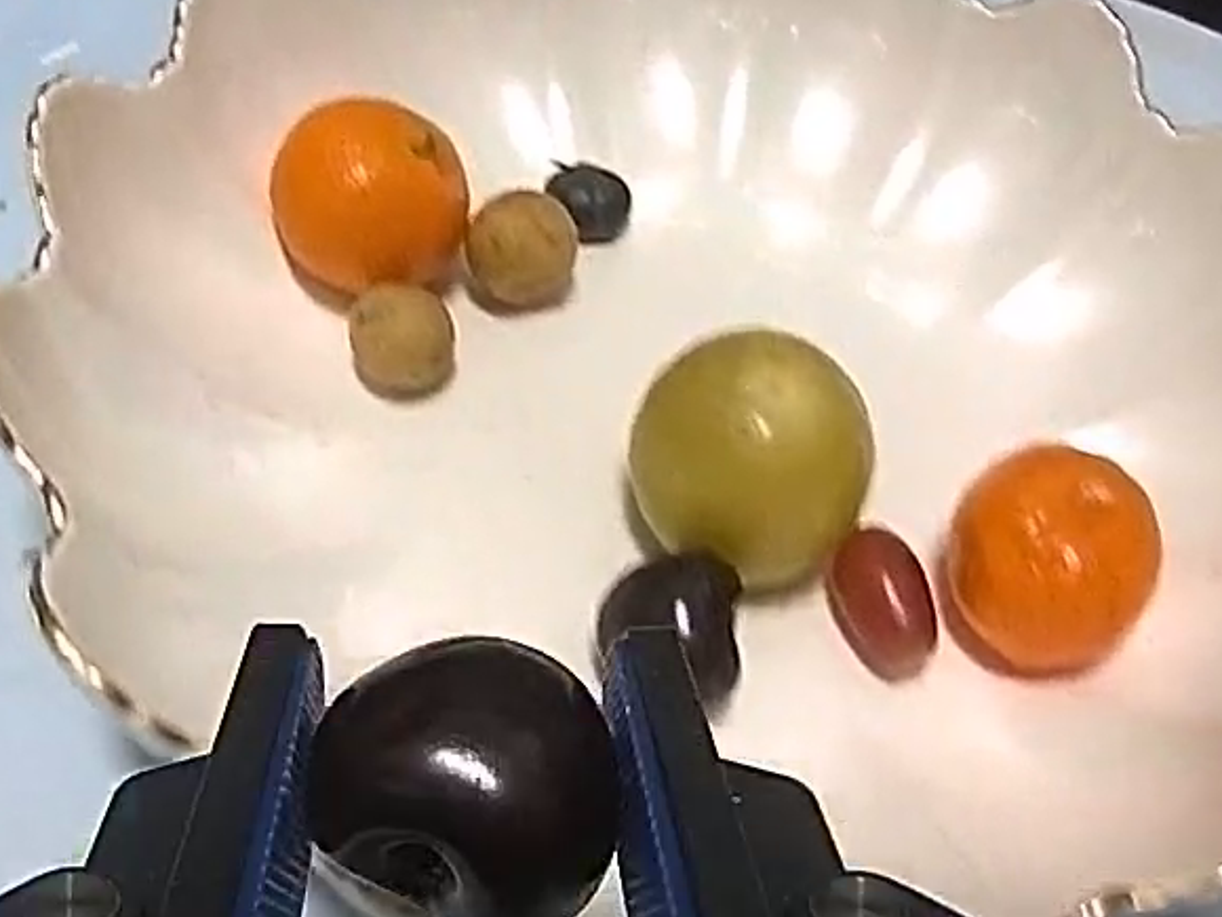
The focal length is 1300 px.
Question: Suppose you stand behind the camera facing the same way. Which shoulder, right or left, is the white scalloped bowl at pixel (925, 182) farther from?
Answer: Left

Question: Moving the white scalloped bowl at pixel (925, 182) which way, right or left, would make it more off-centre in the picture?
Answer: Right

